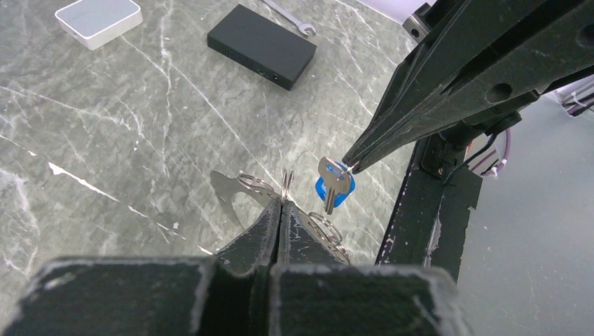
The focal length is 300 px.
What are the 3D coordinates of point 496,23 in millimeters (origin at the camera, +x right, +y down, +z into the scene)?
(77, -57, 115)

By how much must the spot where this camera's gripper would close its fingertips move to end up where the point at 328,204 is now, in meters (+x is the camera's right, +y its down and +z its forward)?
(0.026, 0.005, 0.044)

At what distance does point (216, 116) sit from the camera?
0.453 meters

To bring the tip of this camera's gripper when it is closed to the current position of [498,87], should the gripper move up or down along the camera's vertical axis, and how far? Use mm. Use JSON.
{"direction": "up", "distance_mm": 53}

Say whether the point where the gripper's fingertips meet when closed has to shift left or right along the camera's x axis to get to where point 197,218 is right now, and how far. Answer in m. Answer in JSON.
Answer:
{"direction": "left", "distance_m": 0.120}

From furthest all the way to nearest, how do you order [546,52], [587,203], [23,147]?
[587,203], [23,147], [546,52]

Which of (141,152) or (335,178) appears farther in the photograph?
(141,152)

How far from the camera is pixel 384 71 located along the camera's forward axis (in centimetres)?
57.7

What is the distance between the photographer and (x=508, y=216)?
497 mm

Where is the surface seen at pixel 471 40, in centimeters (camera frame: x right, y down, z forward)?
(7.2, -5.3, 12.3)

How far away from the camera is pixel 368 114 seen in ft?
1.715

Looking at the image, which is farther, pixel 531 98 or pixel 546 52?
pixel 531 98

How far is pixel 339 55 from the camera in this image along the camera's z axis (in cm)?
56.8

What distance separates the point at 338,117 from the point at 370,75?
0.126 metres

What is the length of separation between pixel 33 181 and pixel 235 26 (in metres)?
0.361

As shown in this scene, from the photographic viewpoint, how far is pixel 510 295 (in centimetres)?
43.8

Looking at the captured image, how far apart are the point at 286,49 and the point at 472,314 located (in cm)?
48.8

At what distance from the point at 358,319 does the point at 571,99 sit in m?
0.871

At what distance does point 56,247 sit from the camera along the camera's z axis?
1.107ft

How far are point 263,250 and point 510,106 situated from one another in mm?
156

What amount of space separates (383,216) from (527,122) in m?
0.413

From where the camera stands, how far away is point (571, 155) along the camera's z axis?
0.597 metres

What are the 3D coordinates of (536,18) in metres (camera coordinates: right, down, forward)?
(0.088, -0.055, 0.109)

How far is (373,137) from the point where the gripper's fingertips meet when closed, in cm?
5.9

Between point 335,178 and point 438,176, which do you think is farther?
point 438,176

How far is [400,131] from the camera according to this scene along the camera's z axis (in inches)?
6.00

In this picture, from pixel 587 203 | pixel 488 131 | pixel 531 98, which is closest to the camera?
pixel 531 98
